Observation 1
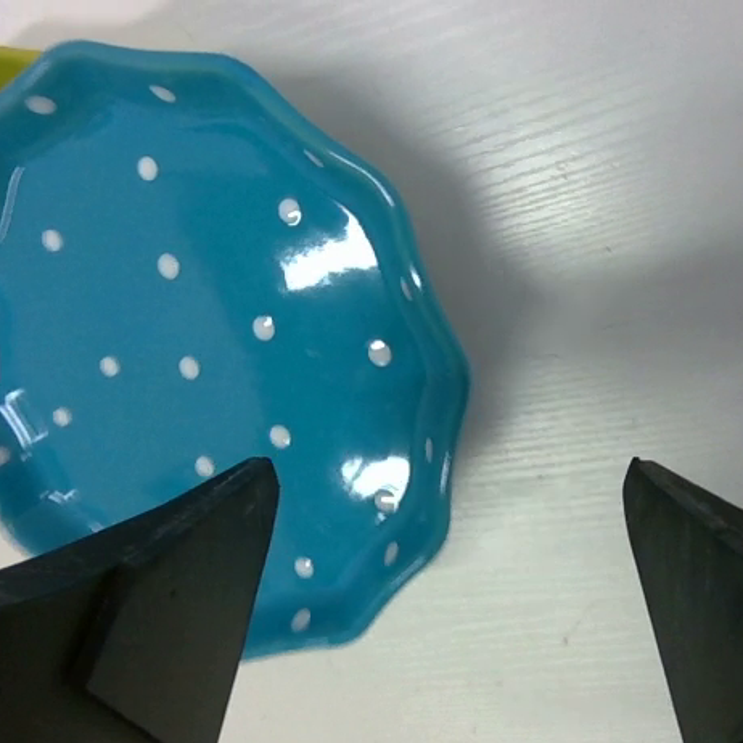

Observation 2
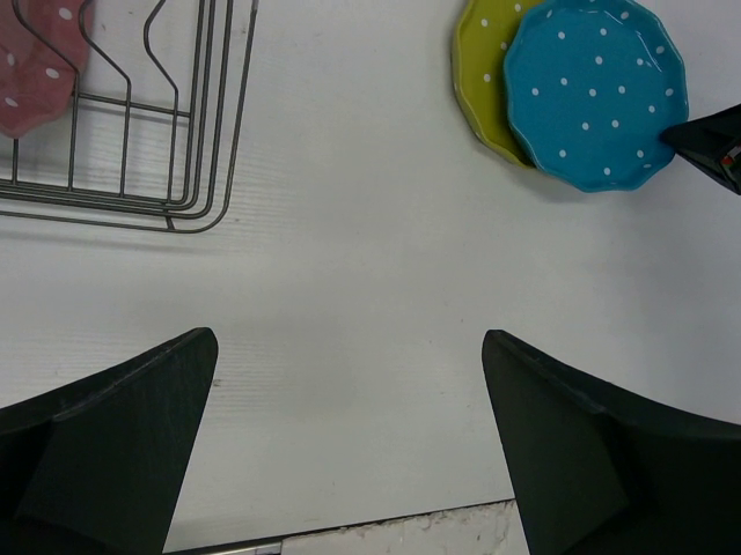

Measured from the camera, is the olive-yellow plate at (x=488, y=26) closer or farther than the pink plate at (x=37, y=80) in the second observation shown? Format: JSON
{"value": "farther"}
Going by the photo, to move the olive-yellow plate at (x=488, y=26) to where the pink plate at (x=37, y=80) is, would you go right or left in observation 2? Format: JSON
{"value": "left"}
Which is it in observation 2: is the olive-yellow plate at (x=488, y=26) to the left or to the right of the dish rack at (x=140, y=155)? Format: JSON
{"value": "right"}
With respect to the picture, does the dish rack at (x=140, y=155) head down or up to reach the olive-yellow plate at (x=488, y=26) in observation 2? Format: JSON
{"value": "up"}
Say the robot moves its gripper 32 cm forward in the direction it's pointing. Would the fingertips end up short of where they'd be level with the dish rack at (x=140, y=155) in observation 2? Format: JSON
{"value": false}
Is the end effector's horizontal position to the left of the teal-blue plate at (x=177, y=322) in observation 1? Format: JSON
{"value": false}
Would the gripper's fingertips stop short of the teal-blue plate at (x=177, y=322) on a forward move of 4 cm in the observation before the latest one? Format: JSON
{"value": true}
